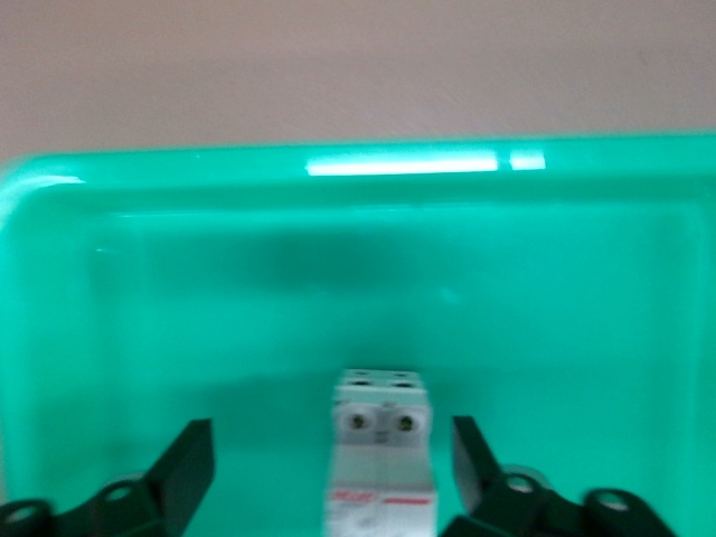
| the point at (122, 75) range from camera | 0.193 meters |
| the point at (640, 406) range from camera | 0.203 meters |
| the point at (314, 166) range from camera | 0.171 meters |
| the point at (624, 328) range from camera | 0.199 meters |
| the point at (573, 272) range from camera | 0.197 meters |
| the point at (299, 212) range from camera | 0.197 meters |
